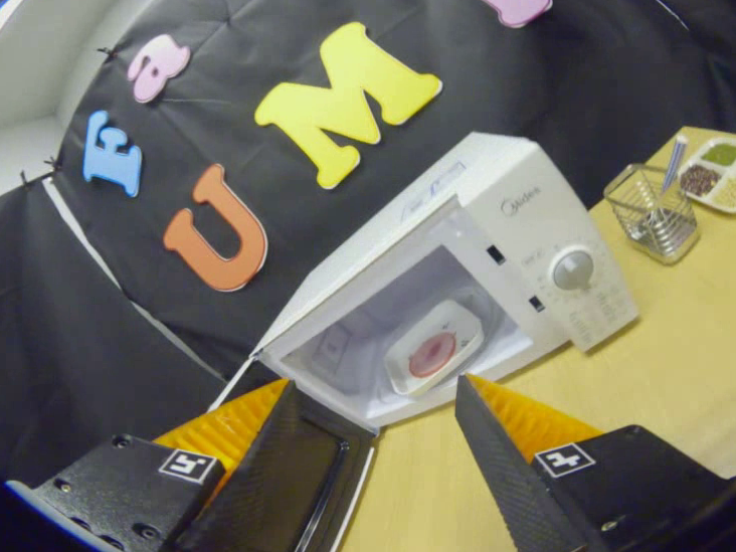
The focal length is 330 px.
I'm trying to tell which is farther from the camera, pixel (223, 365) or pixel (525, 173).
Pixel (223, 365)

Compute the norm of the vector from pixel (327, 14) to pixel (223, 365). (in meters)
Approximately 1.120m

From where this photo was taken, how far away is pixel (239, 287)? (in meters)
Approximately 0.772m

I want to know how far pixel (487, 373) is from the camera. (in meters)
Approximately 0.360m

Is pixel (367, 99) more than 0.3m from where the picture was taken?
Yep

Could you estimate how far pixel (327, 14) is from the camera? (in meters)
Approximately 0.453m

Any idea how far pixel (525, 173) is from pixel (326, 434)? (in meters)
Approximately 0.402m

